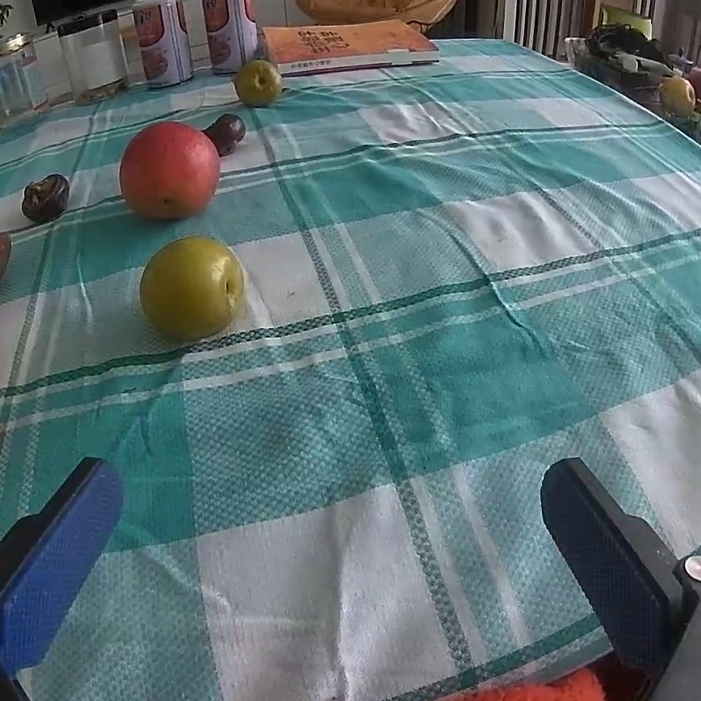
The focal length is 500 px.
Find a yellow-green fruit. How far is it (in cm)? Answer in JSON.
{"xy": [193, 282], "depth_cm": 21.4}
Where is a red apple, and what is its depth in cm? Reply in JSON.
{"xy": [170, 161], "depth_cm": 28.0}
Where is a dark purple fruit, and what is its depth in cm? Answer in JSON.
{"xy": [45, 198], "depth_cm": 32.7}
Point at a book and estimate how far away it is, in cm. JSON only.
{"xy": [314, 48], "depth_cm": 54.2}
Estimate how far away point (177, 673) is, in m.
0.127
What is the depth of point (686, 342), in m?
0.214
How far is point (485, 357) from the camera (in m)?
0.218
